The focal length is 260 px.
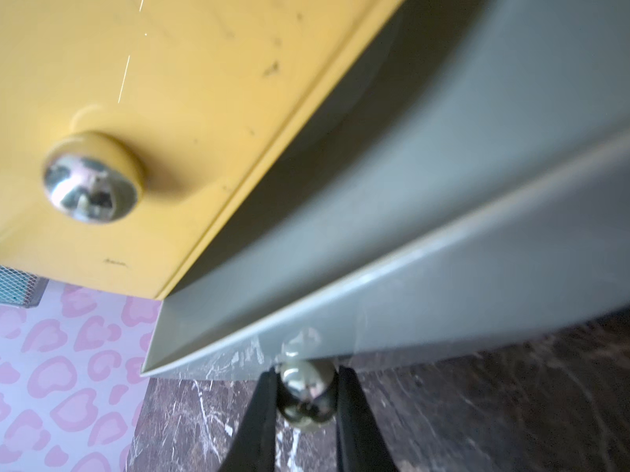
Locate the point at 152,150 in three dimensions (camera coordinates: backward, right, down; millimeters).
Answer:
(-68, -43, -21)

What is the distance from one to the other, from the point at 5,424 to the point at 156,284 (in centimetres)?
63.3

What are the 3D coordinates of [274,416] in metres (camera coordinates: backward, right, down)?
(-0.076, -0.012, 0.049)

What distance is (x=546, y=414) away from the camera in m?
0.090

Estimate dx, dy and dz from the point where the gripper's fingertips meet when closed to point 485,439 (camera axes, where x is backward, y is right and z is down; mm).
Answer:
(-4, 66, 17)

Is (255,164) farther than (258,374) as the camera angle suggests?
No

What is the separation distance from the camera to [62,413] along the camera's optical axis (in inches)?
19.12

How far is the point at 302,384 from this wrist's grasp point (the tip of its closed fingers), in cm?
1.3

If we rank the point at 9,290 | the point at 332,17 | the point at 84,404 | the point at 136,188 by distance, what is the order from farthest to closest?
the point at 84,404 > the point at 9,290 > the point at 136,188 > the point at 332,17

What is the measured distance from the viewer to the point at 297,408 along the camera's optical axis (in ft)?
0.274

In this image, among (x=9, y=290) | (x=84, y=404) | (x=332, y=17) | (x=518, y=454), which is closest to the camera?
(x=332, y=17)

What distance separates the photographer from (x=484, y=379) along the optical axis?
10.5 cm

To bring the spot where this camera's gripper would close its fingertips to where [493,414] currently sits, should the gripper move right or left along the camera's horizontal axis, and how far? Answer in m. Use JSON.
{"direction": "right", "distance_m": 0.069}

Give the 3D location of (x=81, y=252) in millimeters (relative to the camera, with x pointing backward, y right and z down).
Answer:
(-111, -104, 7)

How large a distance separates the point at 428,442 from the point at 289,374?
72 mm

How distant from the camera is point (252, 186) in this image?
0.077 m

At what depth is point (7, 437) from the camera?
439 millimetres

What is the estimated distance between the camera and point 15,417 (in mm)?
448

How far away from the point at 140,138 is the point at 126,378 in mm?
691

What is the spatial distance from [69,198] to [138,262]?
0.066m

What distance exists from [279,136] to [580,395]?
0.375 feet

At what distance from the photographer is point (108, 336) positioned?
1.792 ft

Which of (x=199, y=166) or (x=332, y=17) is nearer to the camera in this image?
(x=332, y=17)

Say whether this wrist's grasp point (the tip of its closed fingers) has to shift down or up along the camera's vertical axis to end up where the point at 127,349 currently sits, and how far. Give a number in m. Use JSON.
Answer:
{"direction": "down", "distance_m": 0.186}

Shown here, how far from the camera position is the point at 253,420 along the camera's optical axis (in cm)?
6.8

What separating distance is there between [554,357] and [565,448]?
2.4cm

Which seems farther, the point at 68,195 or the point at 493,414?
the point at 493,414
